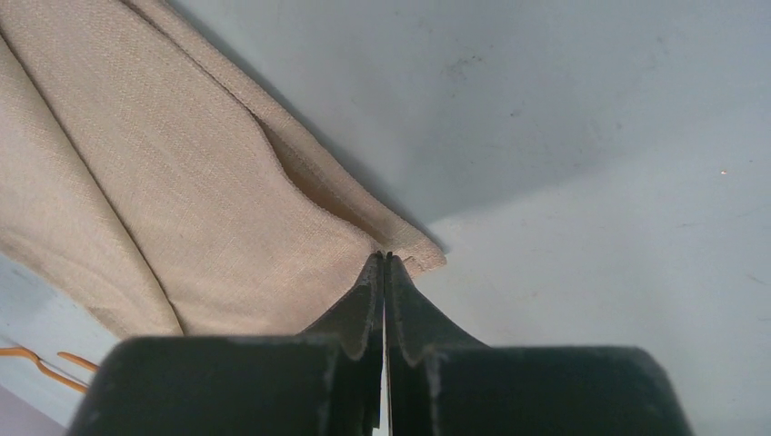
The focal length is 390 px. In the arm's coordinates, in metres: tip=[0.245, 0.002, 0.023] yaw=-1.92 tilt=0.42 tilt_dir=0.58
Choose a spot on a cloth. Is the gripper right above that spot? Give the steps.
Cloth: at (185, 213)
Going straight down, the gripper lands at: (393, 246)
Offset right in the picture: about -0.107 m
Offset up in the picture: about -0.010 m (measured parallel to the ground, though from here the point appears above the landing spot)
Picture right, in the arm's axes = (cos(yaw), sin(yaw)) = (cos(-1.92), sin(-1.92)) = (-0.342, -0.940)
Picture up, in the arm's axes = (-sin(yaw), cos(yaw)) = (0.940, -0.342)
Move = offset right * picture right + offset up * picture up = -0.107 * (-0.342, -0.940) + (-0.010) * (0.940, -0.342) = (0.027, 0.104) m
Target = tip + move = (0.245, 0.002) + (0.027, 0.104) = (0.272, 0.106) m
Distance to move = sqrt(0.027^2 + 0.104^2) = 0.107 m
Lined up (within 0.02 m)? 0.107 >= 0.02, so no
